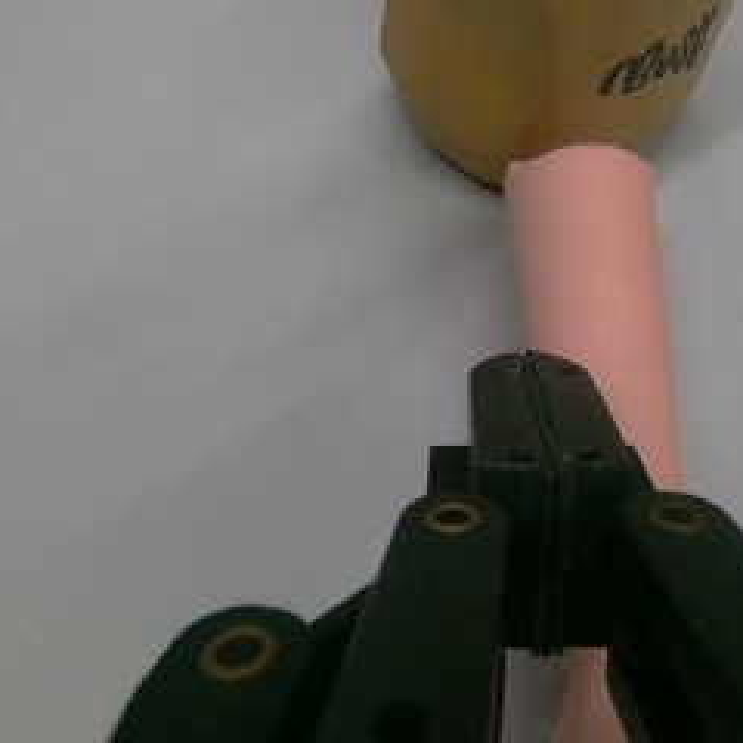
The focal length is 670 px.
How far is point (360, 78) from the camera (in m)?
0.190
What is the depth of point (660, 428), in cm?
10.6
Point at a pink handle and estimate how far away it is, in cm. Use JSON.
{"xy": [586, 264], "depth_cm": 12.2}
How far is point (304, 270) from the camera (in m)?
0.161
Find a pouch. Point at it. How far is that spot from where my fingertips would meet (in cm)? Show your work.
Where the fingertips would meet: at (510, 416), depth ≈ 11.4 cm
Pouch: at (540, 78), depth ≈ 14.0 cm
Forward = object depth - fingertip depth = 14.0 - 11.4 = 2.6 cm
Right of the fingertips ≈ 0.9 cm
Down from the fingertips ≈ -6.9 cm
Straight-line distance = √(forward² + right² + down²) = √(2.6² + 0.9² + (-6.9)²) = 7.4 cm
